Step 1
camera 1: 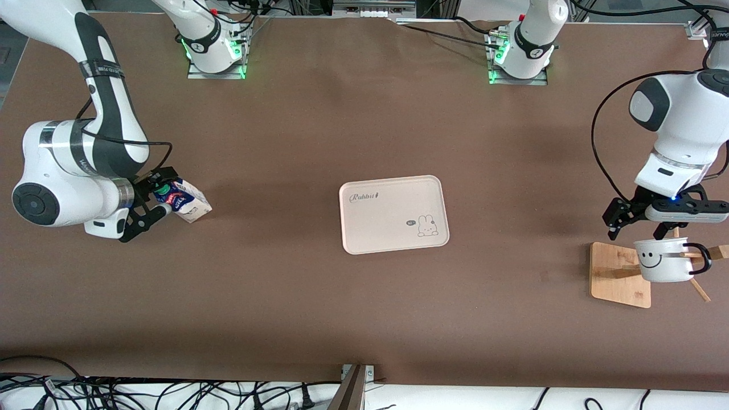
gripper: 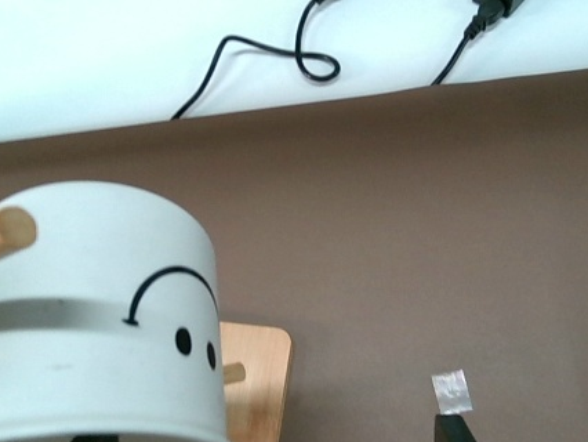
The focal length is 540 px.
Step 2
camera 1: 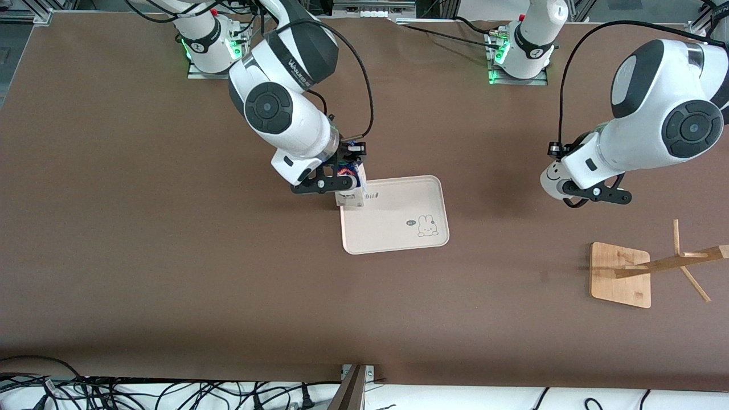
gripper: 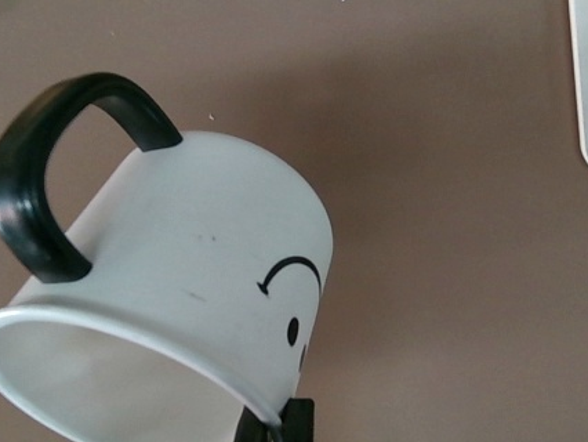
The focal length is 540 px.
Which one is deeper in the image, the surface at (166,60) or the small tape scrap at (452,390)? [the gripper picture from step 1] The surface at (166,60).
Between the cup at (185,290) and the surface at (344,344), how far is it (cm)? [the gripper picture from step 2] About 39.6 cm.
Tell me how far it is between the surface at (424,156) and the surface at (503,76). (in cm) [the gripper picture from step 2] About 8.3 cm.
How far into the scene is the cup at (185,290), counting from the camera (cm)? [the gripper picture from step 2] About 13.7 cm.
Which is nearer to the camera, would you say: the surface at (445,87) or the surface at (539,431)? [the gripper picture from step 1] The surface at (539,431).
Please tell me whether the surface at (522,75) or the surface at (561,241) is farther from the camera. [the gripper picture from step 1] The surface at (522,75).
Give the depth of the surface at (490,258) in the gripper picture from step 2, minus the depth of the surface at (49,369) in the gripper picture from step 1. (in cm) 32.8 cm.
